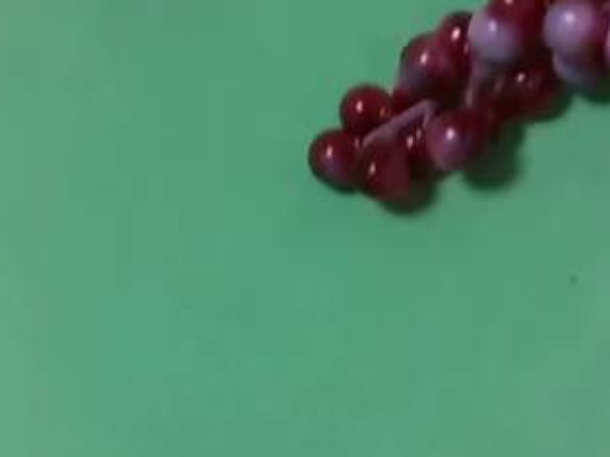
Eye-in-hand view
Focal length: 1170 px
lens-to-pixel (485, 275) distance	36 cm
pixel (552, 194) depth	37 cm
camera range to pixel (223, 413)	35 cm
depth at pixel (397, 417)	35 cm
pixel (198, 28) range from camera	41 cm
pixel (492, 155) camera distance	38 cm
